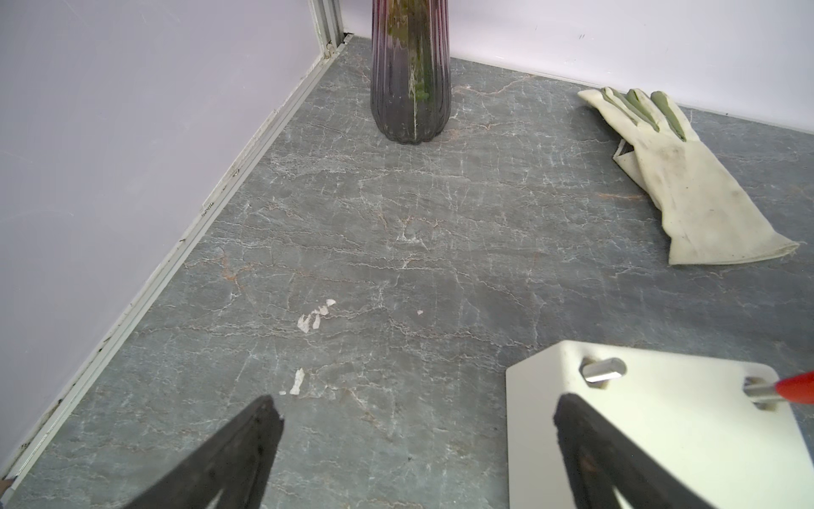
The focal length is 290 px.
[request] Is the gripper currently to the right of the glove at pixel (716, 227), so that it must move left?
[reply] no
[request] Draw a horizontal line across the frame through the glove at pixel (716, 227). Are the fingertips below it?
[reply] yes
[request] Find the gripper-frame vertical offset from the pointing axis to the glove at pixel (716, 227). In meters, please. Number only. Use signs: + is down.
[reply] 0.028
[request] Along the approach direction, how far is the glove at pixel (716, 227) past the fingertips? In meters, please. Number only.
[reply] 0.220
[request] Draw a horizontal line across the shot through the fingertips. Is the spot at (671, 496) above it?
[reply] no
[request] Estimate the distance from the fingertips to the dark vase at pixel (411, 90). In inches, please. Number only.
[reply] 12.7
